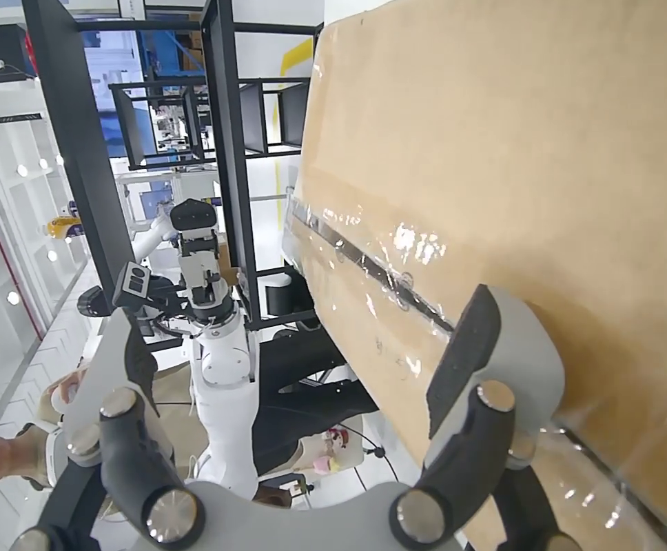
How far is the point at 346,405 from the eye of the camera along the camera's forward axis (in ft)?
3.21

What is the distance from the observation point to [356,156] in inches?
7.91

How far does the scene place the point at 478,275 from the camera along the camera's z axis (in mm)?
130

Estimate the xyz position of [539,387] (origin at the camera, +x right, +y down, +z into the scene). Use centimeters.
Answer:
(4.4, 2.5, 7.5)

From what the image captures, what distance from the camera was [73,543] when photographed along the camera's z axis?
0.06 metres

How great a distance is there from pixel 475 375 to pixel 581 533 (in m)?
0.08

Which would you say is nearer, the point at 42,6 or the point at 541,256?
the point at 541,256

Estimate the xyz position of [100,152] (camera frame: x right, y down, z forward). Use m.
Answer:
(-0.582, -0.299, 0.778)

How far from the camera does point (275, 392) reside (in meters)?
0.94

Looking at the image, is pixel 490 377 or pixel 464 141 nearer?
pixel 490 377

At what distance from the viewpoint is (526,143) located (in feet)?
0.35

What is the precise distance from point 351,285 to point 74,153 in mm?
694

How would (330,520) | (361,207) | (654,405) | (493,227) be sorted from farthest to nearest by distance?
(361,207) → (493,227) → (654,405) → (330,520)

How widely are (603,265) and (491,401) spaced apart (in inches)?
2.05

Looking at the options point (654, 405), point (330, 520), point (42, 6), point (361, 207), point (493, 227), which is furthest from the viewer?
point (42, 6)

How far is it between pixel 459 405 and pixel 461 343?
1.7 centimetres

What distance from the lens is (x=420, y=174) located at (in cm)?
15.3

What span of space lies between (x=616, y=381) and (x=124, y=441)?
122 mm

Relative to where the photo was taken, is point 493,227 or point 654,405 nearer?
point 654,405

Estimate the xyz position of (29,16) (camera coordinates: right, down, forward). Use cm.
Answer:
(-52.7, -45.2, 50.2)

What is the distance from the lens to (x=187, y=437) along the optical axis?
800 mm

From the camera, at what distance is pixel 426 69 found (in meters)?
0.14

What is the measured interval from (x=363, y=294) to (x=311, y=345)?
31.89 inches
